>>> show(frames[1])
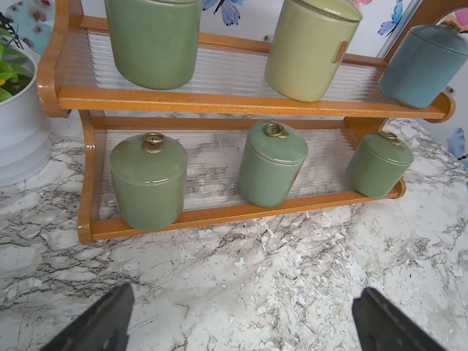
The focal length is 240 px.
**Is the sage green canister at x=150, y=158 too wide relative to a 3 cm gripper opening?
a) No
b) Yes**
b

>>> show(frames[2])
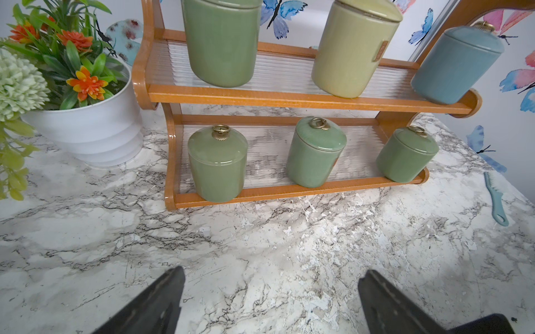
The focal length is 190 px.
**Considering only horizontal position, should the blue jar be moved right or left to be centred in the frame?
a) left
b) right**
a

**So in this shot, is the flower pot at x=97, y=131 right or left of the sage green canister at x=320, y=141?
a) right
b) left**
b

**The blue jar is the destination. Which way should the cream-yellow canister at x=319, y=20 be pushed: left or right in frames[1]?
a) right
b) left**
a

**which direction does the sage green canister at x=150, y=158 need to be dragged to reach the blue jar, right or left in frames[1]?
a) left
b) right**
b

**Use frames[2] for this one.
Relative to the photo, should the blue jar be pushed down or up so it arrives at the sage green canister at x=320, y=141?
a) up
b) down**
b

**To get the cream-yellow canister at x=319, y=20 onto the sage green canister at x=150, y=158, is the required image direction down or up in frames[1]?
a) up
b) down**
b

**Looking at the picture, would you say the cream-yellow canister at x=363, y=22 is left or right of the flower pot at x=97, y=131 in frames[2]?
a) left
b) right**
b

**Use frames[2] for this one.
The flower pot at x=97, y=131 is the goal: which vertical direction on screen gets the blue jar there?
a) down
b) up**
a

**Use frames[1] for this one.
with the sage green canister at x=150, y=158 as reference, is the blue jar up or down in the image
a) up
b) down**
a

